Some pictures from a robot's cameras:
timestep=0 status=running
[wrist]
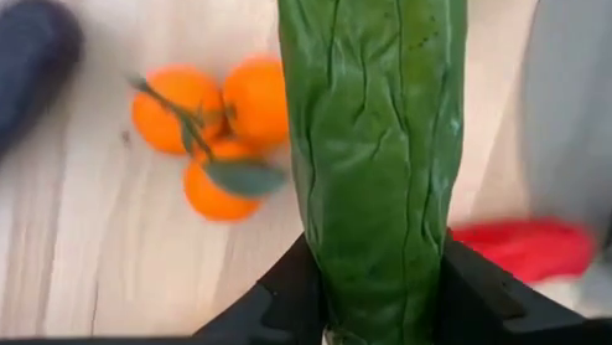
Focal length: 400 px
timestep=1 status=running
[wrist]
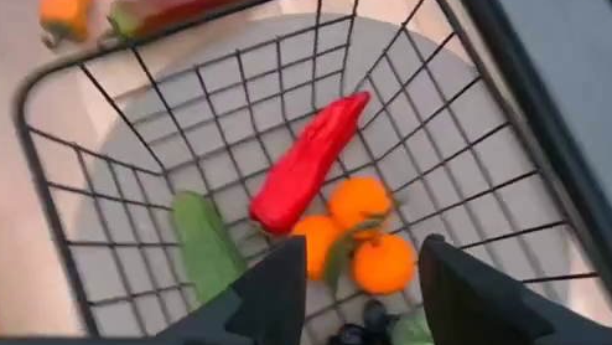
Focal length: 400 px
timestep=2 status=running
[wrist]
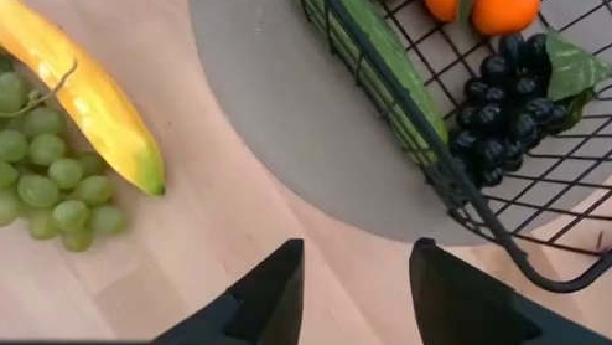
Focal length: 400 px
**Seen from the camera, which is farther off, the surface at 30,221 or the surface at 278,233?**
The surface at 278,233

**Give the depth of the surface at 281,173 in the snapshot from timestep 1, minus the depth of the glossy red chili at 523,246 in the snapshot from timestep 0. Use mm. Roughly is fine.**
55 millimetres

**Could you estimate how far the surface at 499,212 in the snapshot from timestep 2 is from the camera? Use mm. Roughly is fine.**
About 281 millimetres

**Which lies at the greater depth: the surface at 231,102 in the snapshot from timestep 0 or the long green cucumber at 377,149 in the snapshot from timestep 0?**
The surface at 231,102 in the snapshot from timestep 0

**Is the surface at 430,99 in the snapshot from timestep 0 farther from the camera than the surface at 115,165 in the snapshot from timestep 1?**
No

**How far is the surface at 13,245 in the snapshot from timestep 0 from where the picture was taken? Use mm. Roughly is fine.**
About 228 millimetres

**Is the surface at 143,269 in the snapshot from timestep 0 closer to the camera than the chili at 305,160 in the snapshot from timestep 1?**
Yes

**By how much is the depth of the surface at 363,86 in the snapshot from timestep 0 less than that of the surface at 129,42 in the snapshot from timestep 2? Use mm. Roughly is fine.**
215 millimetres

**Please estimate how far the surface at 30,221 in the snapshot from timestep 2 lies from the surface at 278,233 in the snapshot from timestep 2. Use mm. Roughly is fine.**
About 144 millimetres

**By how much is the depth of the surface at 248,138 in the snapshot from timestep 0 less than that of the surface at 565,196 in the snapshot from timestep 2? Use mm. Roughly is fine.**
91 millimetres

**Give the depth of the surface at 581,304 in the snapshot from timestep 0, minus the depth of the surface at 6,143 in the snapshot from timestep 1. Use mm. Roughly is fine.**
-51 millimetres

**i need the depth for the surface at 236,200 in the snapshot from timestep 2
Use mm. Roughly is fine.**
About 277 millimetres

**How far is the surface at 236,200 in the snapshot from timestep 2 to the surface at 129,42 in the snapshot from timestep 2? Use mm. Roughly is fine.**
About 128 millimetres

